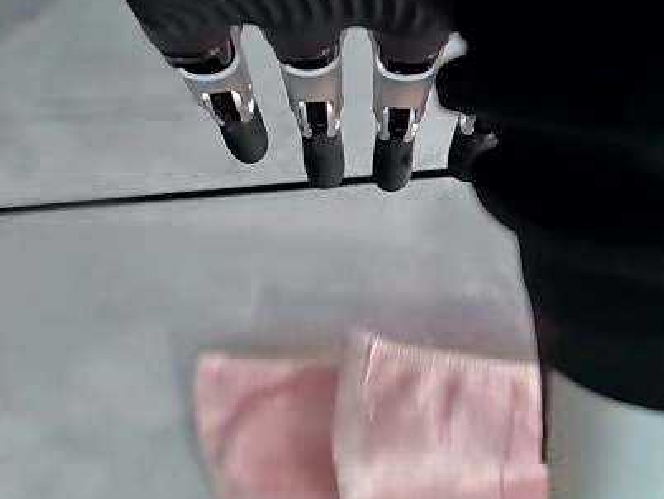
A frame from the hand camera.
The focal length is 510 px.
Q: How far does the camera sit from the spot at [17, 435]?
A: 382 mm
Q: Is the spot at [560, 306] nearer the camera than the spot at [27, 228], or is it the reverse?
A: the spot at [560, 306]
Q: distance from camera to the spot at [66, 124]?
A: 339 mm
Q: Guess how far the spot at [76, 387] is from the lens.
A: 369 mm
Q: What depth does the camera see the spot at [151, 109] at?
A: 329 mm
Q: Is distance camera to the spot at [131, 85] smaller than 660 mm?
A: yes
Q: How much is the distance from the spot at [76, 387] to the spot at [27, 228]?
A: 112 mm
